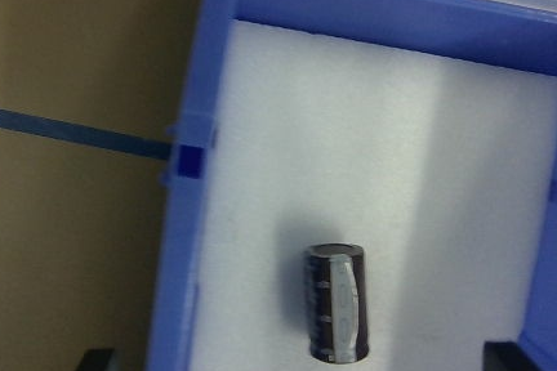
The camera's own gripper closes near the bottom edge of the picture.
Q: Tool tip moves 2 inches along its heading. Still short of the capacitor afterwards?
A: yes
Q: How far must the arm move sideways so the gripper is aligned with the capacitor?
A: 1.0 inches to the right
